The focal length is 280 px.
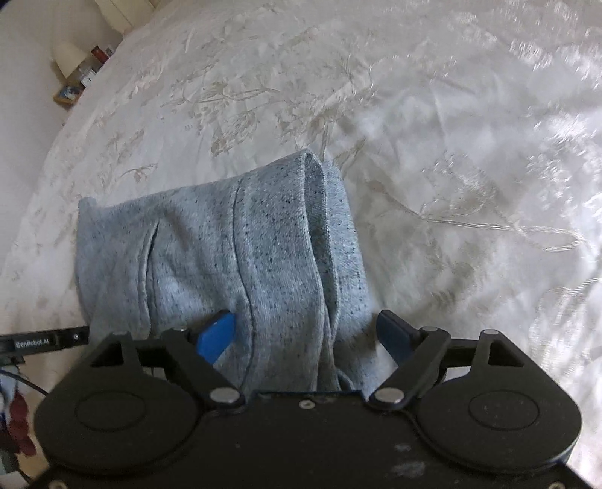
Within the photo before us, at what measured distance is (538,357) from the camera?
116mm

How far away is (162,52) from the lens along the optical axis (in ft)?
1.60

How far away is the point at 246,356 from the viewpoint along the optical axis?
0.14m

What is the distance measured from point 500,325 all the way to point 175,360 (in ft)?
0.53

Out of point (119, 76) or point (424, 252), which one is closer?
point (424, 252)

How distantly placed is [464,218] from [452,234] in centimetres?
1.5

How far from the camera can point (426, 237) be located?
0.548 feet

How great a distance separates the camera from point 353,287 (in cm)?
15.0

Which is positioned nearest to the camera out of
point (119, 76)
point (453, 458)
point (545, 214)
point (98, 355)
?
point (453, 458)

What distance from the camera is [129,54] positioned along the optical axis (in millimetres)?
689

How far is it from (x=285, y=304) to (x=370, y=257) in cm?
6.5

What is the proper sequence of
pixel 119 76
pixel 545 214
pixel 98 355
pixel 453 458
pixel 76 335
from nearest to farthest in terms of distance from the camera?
pixel 453 458 < pixel 98 355 < pixel 545 214 < pixel 76 335 < pixel 119 76

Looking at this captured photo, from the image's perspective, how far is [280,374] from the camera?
0.14m

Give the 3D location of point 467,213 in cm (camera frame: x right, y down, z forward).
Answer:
(10.6, -2.8, 16.2)

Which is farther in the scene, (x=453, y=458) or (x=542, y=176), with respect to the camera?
(x=542, y=176)

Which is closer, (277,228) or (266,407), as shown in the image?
(266,407)

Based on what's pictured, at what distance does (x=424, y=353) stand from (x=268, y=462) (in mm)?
58

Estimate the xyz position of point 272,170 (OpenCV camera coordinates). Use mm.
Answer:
(-20, -49, 157)

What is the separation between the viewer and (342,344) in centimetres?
14.0

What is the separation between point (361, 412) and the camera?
53 millimetres

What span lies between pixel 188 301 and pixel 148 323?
0.04m

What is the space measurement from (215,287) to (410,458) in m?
0.14

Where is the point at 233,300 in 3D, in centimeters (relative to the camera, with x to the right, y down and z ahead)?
(-4.1, 2.5, 15.1)
